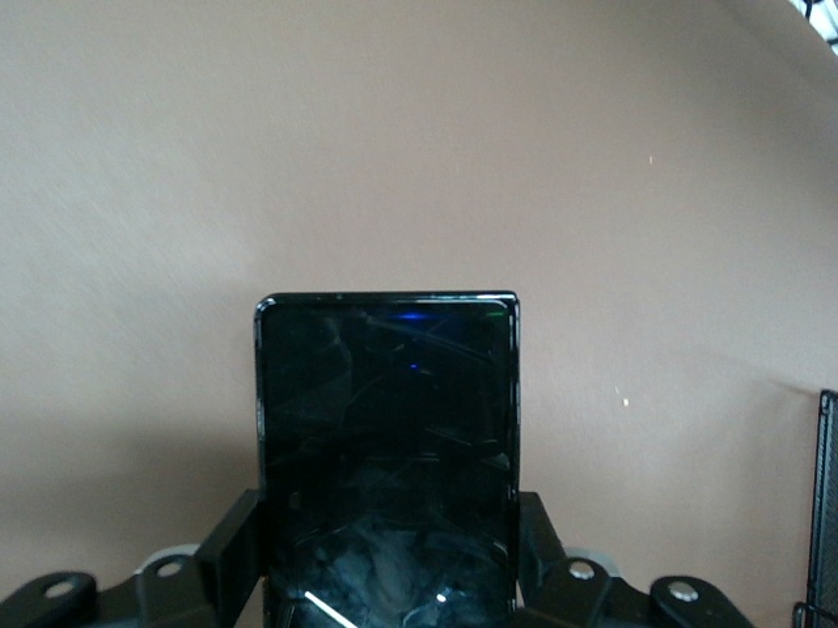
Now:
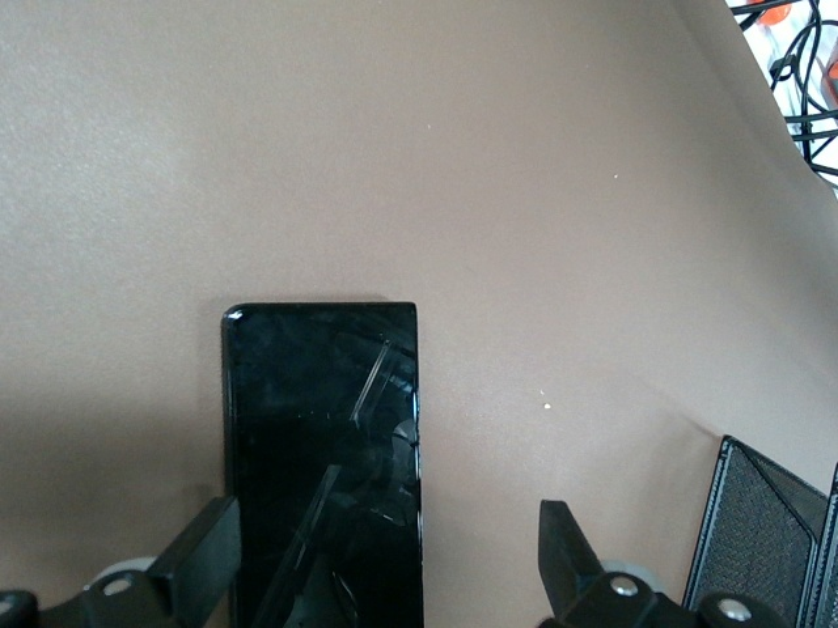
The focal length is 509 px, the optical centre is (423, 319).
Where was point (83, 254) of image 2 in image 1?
[191, 365]
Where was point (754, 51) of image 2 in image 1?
out of view
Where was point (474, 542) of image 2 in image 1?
[578, 544]
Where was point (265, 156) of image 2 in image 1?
[319, 240]
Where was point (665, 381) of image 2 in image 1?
[744, 350]
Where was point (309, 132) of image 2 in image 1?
[352, 208]
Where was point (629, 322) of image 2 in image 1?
[693, 301]
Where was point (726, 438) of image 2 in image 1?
[824, 393]
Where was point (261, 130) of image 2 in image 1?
[311, 218]
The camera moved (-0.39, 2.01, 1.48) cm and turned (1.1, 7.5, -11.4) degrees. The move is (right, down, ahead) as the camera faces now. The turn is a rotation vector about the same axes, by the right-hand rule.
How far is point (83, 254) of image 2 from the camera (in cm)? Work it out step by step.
Same point in image 1: (191, 365)
Lens distortion: small
Without the rotation = (191, 365) rotated by (-1.1, -7.5, 11.4) degrees = (99, 321)
Disparity in y = 321 - 254 = 67 px
Pixels from centre = 321 - 319 = 2 px
Depth = (focal length × move down - pixels from centre × move ahead) / disparity = (509 × 2.01 - 2 × 1.48) / 67 = (1023.09 - 2.96) / 67 = 1020.13 / 67 = 15.2 cm
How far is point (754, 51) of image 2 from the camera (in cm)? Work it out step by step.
Same point in image 1: out of view, so can't triangulate
Estimated depth ≈ 35.8 cm
